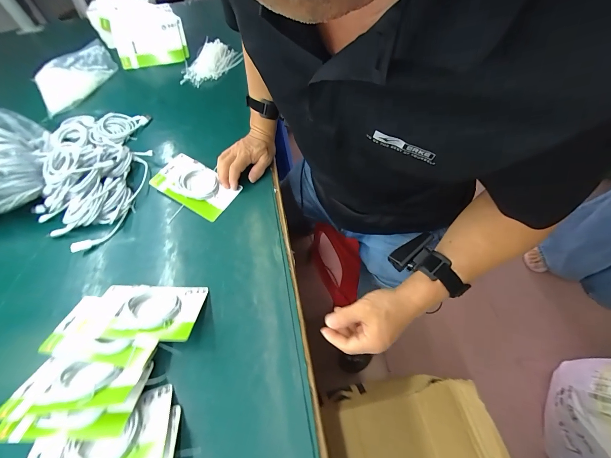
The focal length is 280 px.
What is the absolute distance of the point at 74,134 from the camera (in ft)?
2.272

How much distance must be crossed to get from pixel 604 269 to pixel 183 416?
148.0 centimetres

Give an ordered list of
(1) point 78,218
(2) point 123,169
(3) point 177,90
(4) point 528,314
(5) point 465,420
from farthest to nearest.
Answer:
(4) point 528,314 → (3) point 177,90 → (2) point 123,169 → (1) point 78,218 → (5) point 465,420

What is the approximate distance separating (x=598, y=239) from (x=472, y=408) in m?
0.942

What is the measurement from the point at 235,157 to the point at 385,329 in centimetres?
43.4

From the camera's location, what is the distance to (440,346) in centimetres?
118.4

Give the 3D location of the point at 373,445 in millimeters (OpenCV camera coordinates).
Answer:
(121, 387, 506)

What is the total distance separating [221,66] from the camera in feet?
2.743

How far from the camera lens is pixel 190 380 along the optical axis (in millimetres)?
429

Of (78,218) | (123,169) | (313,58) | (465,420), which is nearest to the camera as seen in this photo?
(313,58)

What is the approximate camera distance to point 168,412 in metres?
0.406

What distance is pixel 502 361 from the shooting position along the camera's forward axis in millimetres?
1134

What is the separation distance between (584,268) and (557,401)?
0.505 metres

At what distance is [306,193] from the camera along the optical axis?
72.3 centimetres

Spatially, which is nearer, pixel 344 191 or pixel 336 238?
pixel 344 191

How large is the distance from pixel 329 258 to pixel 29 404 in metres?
0.974

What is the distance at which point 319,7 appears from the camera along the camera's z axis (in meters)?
0.121

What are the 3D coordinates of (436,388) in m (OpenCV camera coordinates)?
(0.249, 0.303, 0.539)

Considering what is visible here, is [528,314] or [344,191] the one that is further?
[528,314]

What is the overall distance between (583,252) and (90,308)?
4.982 ft

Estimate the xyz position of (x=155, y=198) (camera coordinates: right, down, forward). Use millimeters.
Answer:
(-327, -67, 615)

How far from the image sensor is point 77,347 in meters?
0.434

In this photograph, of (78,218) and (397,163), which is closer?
(397,163)
